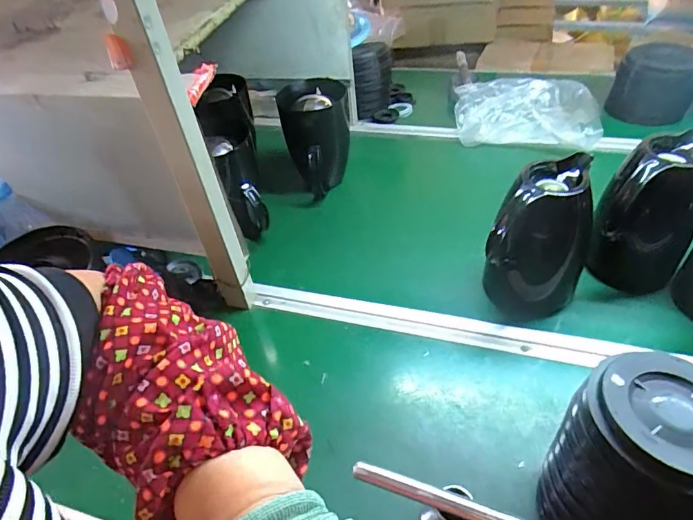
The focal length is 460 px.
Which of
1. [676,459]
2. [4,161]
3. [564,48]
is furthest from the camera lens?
[564,48]

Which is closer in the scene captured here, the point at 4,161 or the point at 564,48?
the point at 4,161

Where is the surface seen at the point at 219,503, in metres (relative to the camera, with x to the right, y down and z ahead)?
(-0.063, 0.121, 0.230)

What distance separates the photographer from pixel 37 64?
0.67 m

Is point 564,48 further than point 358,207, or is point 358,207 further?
point 564,48

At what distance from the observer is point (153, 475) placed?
23.5cm

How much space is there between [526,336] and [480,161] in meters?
0.50

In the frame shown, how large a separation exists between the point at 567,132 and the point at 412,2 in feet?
2.97

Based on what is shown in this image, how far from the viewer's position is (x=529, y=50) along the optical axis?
1693 mm

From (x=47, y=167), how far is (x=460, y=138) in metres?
0.77

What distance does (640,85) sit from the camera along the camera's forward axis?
1005 mm

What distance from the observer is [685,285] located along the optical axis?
65.4 centimetres

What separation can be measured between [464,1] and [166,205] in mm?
1354

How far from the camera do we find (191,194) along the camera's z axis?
23.84 inches

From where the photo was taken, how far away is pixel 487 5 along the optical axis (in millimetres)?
1548

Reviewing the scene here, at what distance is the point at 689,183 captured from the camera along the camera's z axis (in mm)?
602

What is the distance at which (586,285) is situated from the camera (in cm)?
66.5

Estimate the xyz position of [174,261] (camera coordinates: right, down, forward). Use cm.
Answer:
(-28.8, 0.3, 77.2)

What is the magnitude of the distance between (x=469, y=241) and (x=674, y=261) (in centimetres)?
43.5

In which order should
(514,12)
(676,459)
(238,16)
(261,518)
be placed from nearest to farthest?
(261,518) → (676,459) → (238,16) → (514,12)

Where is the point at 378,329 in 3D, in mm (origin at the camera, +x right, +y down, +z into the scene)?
(47, 101, 671)

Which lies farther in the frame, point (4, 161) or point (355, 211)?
point (355, 211)

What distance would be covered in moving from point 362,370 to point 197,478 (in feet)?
1.28
